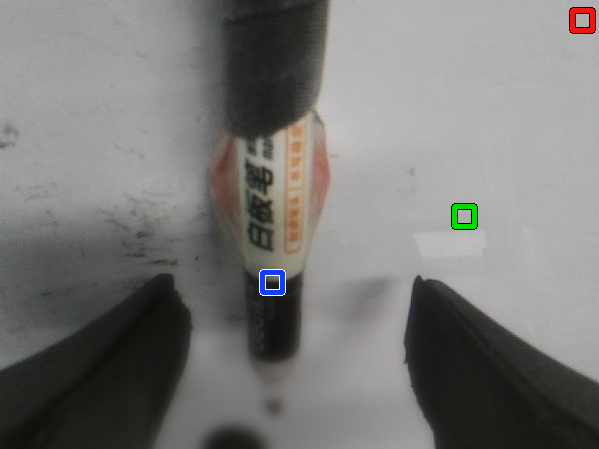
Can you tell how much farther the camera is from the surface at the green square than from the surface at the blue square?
2.7 cm

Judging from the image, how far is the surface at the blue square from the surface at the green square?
6.3 cm

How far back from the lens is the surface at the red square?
10.7 cm

